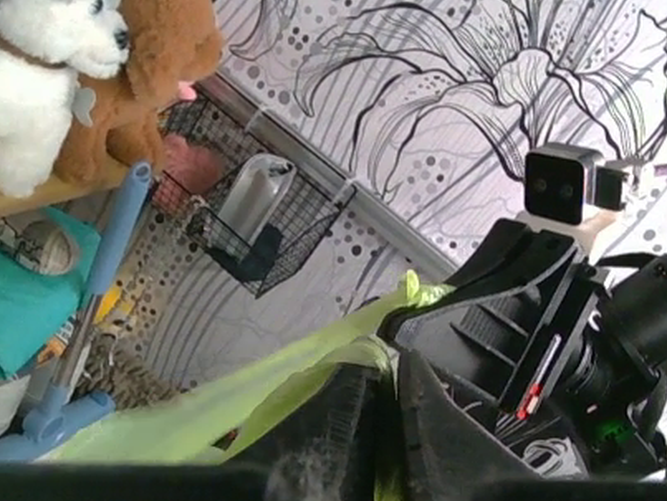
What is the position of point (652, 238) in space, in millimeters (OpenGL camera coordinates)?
(401, 15, -776)

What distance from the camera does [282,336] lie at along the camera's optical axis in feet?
3.326

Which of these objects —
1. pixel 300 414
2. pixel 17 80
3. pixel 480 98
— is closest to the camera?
pixel 300 414

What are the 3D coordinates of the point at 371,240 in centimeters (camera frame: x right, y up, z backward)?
(5.6, 1.4, -92.3)

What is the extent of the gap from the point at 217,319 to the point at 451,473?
39.44 inches

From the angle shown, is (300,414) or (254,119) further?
(254,119)

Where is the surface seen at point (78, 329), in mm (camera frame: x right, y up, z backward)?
(-277, -88, -726)

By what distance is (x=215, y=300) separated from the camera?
3.425ft

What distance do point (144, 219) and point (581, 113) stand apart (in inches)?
26.72

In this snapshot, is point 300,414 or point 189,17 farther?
point 189,17

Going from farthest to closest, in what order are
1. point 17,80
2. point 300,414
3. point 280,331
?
point 280,331 → point 17,80 → point 300,414

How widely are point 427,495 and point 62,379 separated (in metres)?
0.772

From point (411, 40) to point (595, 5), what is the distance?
0.749 ft

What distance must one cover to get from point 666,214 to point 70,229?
0.702 m

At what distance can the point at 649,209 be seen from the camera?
77.1 centimetres

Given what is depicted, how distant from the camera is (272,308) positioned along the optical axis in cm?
100.9

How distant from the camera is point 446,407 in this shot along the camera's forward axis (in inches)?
3.92

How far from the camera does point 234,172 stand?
87.7 cm

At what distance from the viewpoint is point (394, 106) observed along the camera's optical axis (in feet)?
2.846

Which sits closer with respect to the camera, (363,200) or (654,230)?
(654,230)

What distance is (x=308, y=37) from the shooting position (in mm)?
892

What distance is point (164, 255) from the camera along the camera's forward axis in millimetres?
1062

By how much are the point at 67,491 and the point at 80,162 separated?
0.650 meters
